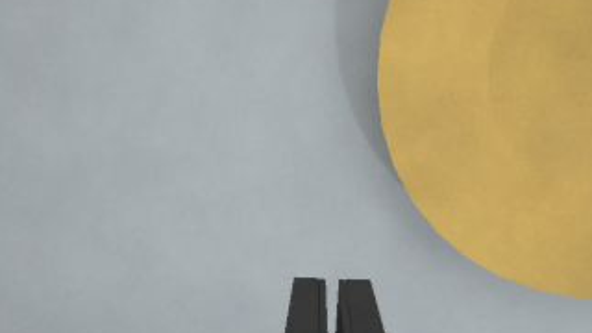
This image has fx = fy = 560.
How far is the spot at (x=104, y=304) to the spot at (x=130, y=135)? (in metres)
About 0.086 m, straight-line.
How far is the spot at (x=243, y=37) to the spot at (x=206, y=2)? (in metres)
About 0.019 m, straight-line.
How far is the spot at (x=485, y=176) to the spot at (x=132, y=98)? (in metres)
About 0.144 m, straight-line.
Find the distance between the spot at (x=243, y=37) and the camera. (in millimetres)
The depth is 212 mm.
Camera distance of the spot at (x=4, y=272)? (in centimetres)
Somewhere near 26.1 cm.
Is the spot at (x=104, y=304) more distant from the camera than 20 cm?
Yes
